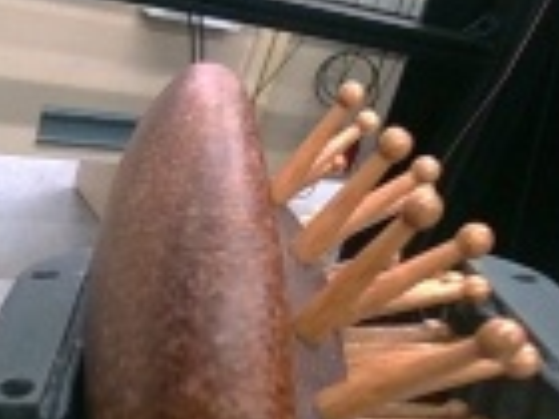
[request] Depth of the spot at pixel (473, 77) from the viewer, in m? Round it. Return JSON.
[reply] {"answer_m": 1.34}
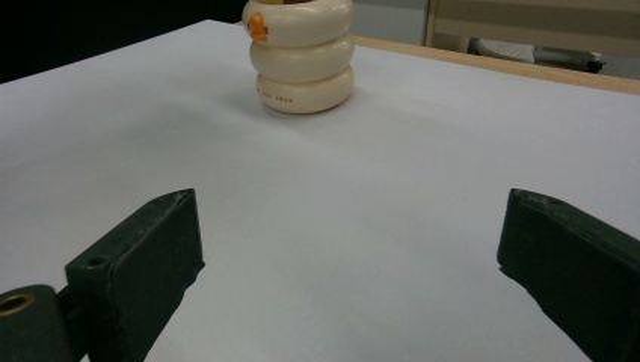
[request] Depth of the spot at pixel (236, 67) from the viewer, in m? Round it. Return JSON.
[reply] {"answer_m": 0.45}
